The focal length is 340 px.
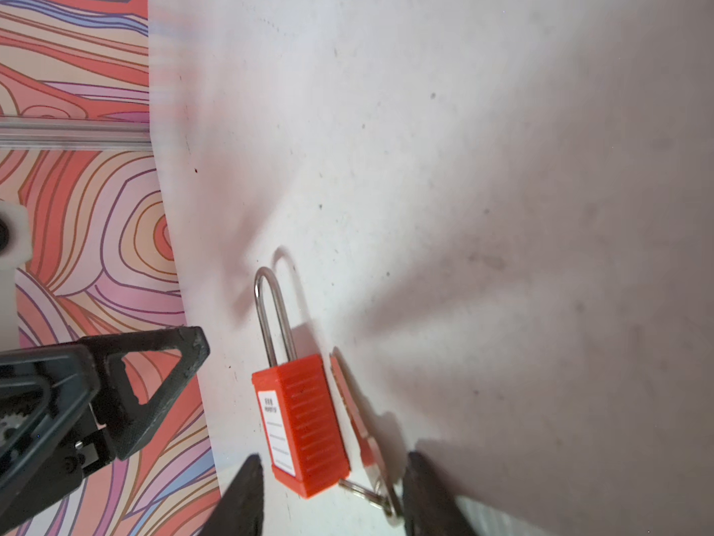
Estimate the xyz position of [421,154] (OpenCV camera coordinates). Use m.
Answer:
(0.014, -0.023, 0.077)

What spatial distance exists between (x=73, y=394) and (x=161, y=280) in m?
0.564

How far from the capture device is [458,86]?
6.8 centimetres

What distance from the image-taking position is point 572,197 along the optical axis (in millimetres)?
55

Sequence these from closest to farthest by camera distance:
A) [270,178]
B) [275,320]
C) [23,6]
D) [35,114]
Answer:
[270,178]
[275,320]
[23,6]
[35,114]

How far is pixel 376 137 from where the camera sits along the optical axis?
0.291 feet

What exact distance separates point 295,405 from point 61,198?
0.664 meters

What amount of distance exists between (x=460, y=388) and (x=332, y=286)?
0.184 ft

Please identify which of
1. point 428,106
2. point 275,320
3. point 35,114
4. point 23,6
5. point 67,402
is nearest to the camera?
point 428,106

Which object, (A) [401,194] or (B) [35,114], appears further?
(B) [35,114]

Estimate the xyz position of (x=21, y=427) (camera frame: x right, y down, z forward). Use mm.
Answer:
(-107, 48, 97)

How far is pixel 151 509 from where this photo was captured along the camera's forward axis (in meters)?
0.508

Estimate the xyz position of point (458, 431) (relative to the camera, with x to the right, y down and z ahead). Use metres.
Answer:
(0.023, 0.036, 0.081)

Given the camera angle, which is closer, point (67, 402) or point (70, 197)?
point (67, 402)

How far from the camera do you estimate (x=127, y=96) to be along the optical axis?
54.8cm

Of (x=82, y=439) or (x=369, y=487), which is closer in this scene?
(x=369, y=487)

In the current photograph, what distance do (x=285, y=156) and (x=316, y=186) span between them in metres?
0.027

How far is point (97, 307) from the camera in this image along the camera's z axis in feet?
1.755

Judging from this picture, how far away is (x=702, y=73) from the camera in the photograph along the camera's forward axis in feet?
0.142

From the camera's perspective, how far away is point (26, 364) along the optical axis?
0.102 m

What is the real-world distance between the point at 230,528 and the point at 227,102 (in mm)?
189

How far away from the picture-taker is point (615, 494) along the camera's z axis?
5.6 cm

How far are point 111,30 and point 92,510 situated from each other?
2.138 ft
